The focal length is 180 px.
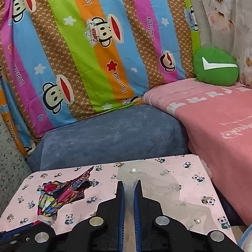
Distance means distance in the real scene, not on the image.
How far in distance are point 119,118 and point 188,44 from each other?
0.76 m

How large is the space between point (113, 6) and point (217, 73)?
2.689ft

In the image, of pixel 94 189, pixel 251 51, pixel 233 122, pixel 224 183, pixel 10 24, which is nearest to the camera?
pixel 94 189

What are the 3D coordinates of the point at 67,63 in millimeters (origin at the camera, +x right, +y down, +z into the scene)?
(-328, -356, 914)

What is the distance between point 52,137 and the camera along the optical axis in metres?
0.94

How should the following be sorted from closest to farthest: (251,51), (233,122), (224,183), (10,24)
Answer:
(224,183) → (233,122) → (10,24) → (251,51)

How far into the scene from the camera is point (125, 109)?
115.5 centimetres

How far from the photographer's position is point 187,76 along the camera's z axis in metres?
1.24

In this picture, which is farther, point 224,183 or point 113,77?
point 113,77

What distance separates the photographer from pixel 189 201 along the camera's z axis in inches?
15.34

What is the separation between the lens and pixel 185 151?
88.8cm

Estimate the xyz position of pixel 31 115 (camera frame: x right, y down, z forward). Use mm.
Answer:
(-555, -72, 931)

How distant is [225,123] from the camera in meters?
0.61

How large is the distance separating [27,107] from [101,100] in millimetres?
449

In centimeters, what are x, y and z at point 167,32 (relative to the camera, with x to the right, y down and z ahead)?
(26.9, -63.9, 104.8)

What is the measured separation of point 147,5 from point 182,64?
1.635ft

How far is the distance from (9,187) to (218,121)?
102.3 cm

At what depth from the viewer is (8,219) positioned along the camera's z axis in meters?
0.42

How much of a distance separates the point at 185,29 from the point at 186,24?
42mm

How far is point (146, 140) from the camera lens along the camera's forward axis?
81.6cm

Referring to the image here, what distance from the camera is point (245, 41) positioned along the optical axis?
34.26 inches

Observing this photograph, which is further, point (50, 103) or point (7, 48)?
point (50, 103)
